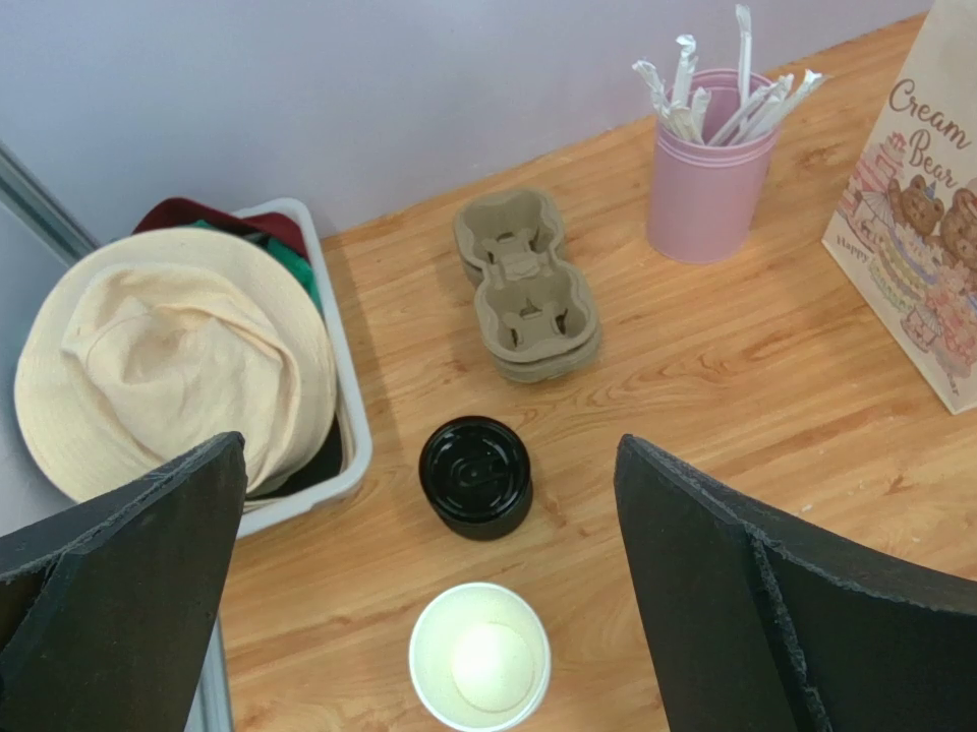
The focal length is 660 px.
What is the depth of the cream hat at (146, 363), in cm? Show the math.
Physical size ≈ 25.7 cm
Edge pixels: (17, 369), (332, 356)
Apparent size = √((332 − 17)² + (369 − 356)²) = 315 px
Depth = focal length × physical size / apparent size = 660 × 25.7 / 315 = 53.8 cm
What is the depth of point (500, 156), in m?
0.789
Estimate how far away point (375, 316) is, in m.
0.742
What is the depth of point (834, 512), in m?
0.546
